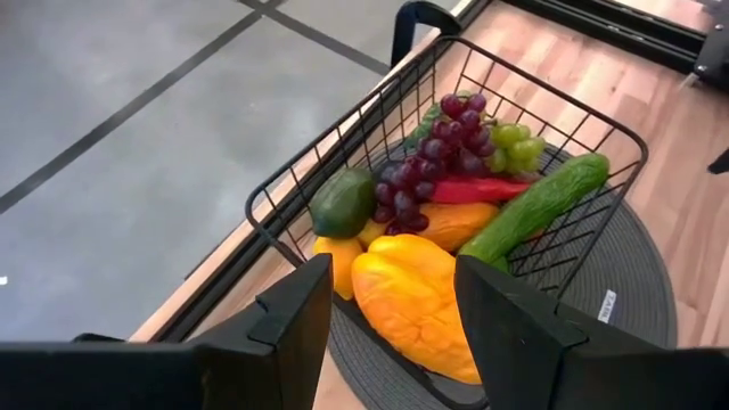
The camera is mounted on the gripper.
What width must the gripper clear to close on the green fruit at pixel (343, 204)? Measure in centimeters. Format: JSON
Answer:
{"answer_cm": 6}
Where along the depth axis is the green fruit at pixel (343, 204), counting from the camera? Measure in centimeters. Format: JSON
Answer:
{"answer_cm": 33}
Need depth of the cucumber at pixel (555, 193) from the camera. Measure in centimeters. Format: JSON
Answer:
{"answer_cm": 32}
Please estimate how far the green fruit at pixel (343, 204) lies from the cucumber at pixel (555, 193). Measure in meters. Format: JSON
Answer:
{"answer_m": 0.19}
